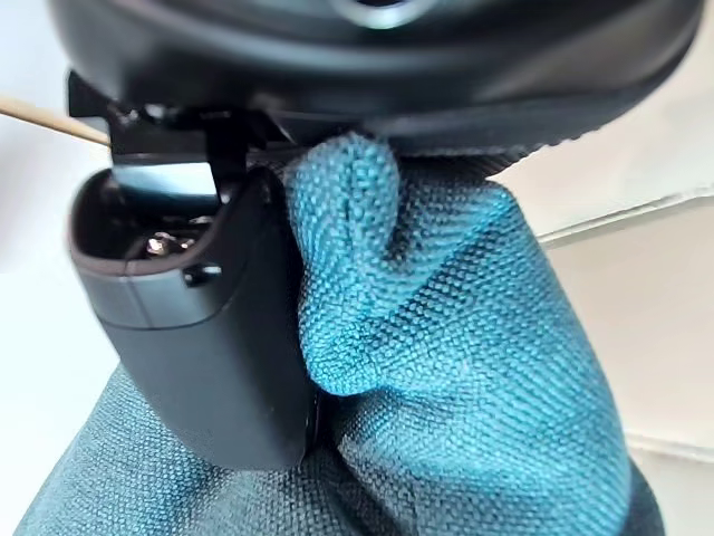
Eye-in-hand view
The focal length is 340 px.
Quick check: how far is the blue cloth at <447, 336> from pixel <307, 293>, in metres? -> about 0.026 metres
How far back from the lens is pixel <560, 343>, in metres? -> about 0.062 metres
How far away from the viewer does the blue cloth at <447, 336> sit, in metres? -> about 0.059 metres
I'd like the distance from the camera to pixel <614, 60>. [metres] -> about 0.045 metres
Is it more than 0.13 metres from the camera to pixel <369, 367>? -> nope
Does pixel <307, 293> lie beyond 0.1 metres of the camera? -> nope
